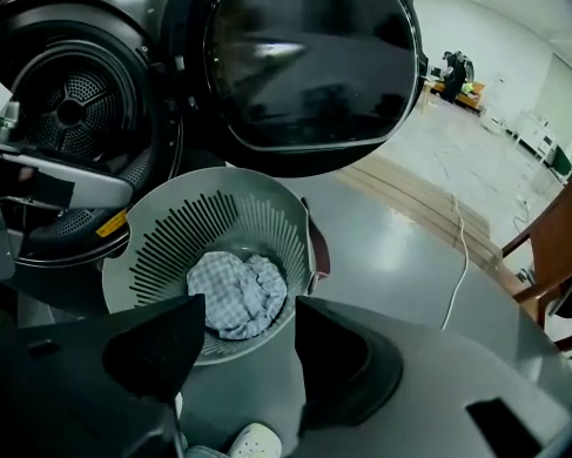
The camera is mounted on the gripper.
What's the straight distance from pixel [102, 123] over to the cloth at [237, 295]?
(1) 0.416 m
(2) 0.769 m
2
Quick one: depth of the cloth at [237, 295]?
(1) 0.235 m
(2) 0.419 m
(3) 1.337 m
(4) 0.749 m
2
depth from camera for pixel [361, 189]
(1) 0.846 m
(2) 2.621 m
(3) 1.489 m
1
Pixel [106, 262] vs pixel [102, 123]: is the first one nearer the camera?
(1) Yes
(2) No
1
Distance of pixel [175, 186] from the lens?
(1) 0.546 m
(2) 0.315 m
(3) 1.641 m
(4) 0.946 m
2
Tell me the distance from the camera to pixel [248, 336].
(1) 0.365 m
(2) 0.183 m
1
What's the depth of pixel [120, 229] in this frame?
(1) 0.139 m
(2) 0.562 m
(3) 0.279 m
3
